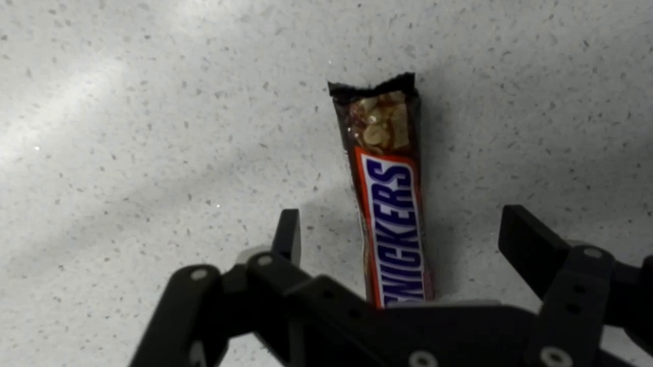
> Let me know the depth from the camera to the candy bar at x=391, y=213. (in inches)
5.9 in
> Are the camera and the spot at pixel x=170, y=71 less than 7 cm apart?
no
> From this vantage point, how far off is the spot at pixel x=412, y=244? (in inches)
6.0 in
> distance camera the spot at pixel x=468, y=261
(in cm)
18.0 cm
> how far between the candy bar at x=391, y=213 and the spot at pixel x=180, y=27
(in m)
0.115 m
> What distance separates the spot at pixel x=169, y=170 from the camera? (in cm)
17.3 cm
